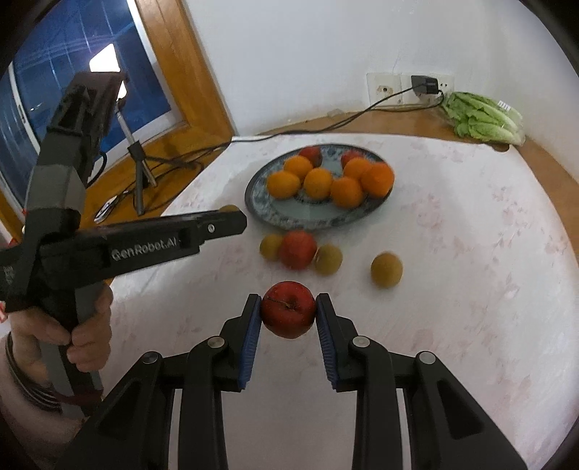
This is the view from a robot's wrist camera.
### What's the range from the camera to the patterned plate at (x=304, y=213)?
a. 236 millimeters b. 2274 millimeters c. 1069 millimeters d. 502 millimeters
a

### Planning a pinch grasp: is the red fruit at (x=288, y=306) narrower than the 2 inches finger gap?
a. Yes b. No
a

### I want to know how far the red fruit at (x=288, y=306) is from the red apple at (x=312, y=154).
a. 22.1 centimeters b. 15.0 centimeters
a

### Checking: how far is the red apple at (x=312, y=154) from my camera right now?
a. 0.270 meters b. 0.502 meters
a

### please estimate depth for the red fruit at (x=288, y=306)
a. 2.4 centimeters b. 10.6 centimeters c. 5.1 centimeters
b

